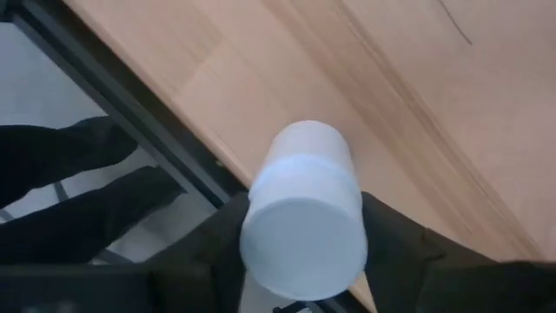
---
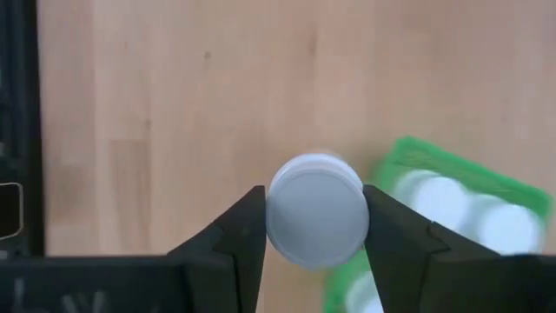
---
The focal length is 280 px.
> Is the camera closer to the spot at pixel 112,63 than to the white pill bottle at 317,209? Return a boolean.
false
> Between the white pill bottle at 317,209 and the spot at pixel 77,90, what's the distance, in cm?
24.0
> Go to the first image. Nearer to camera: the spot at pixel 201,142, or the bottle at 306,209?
bottle at 306,209
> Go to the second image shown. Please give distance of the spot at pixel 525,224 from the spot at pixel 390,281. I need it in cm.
15.6
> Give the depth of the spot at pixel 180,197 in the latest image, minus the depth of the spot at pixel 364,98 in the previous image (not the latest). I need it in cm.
11.1
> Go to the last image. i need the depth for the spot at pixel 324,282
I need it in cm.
24.2
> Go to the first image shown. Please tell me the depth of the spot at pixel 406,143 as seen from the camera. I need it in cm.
13.2
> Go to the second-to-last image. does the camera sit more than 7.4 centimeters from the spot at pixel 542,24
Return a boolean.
true
